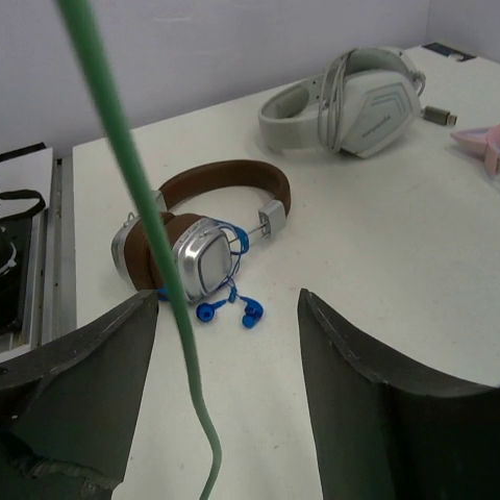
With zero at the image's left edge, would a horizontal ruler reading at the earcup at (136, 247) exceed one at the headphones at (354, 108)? no
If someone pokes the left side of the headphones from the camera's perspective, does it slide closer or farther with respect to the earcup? farther
